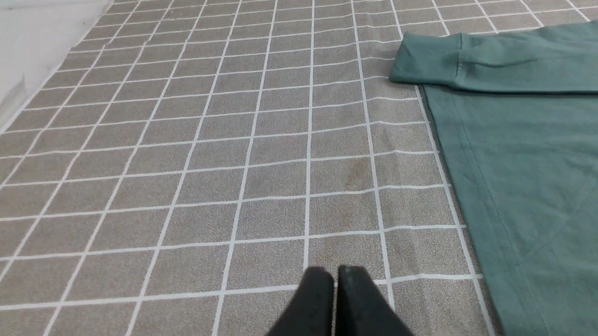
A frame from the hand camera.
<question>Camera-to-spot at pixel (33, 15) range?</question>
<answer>Approx. 711 millimetres</answer>
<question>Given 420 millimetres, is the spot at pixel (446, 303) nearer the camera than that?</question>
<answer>Yes</answer>
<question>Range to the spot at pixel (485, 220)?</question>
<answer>Approx. 307 millimetres</answer>
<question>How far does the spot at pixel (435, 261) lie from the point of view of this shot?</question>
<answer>Approx. 287 millimetres</answer>
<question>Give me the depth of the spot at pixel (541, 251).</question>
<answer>Approx. 283 millimetres</answer>
